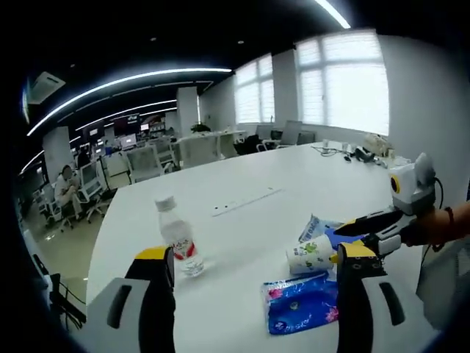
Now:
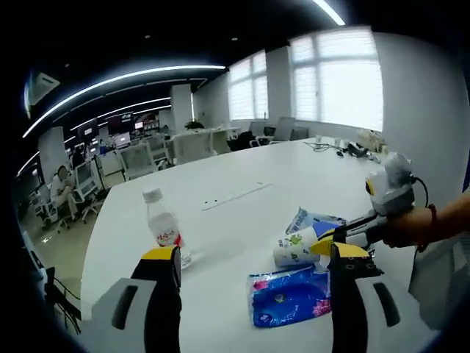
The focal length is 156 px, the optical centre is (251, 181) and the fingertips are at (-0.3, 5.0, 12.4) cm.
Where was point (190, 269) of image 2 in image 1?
[202, 277]
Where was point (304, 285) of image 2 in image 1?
[318, 293]
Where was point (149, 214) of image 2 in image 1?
[161, 222]
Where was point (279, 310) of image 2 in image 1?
[294, 317]
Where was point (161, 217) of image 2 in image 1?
[174, 225]
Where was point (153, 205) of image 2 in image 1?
[166, 214]
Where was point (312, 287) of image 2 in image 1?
[325, 294]
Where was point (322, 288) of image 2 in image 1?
[334, 294]
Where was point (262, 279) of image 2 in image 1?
[276, 286]
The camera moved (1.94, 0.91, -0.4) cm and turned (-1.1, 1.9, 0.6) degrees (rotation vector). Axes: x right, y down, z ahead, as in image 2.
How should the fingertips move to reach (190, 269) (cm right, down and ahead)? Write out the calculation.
Same point in image 1: (202, 277)
Lens distortion: too large to triangulate
Depth ≈ 26.5 cm
Right of the camera ≈ -12.4 cm
Down from the camera ≈ 18.0 cm
Offset = (right, down, depth) - fingertips = (-12.4, 18.0, 26.5) - (-0.3, 5.0, 12.4) = (-12.1, 13.0, 14.1) cm
Between the fingers? no
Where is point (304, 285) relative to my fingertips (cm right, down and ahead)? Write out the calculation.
Same point in image 1: (318, 293)
Lens distortion: too large to triangulate
Depth ≈ 20.2 cm
Right of the camera ≈ 8.7 cm
Down from the camera ≈ 17.0 cm
Offset = (right, down, depth) - fingertips = (8.7, 17.0, 20.2) - (-0.3, 5.0, 12.4) = (9.0, 12.0, 7.8) cm
Between the fingers? no
